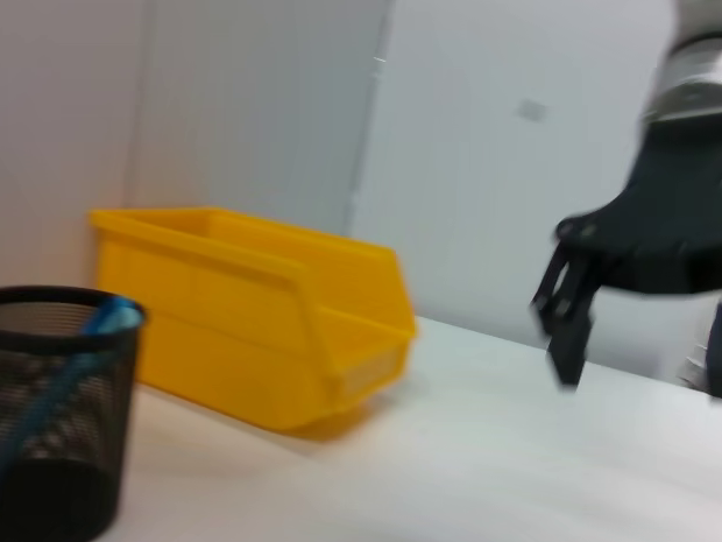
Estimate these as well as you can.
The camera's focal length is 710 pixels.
range to the spot at pixel (587, 205) = 79.8 centimetres.
range to the trash can at (58, 494) = 31.2 centimetres.
deeper of the spot at pixel (140, 99) and the pen holder at (56, 426) = The spot at pixel (140, 99).
the spot at pixel (590, 189) depth value = 79.5 centimetres.
est. distance the trash can at (58, 494) to the pen holder at (56, 426) = 3.3 centimetres.
the spot at pixel (232, 208)/the spot at pixel (59, 202) farther from lens = The spot at pixel (232, 208).
est. distance the spot at pixel (587, 205) to the spot at pixel (351, 351) = 37.6 centimetres.
estimated depth of the spot at pixel (328, 90) = 77.2 centimetres.
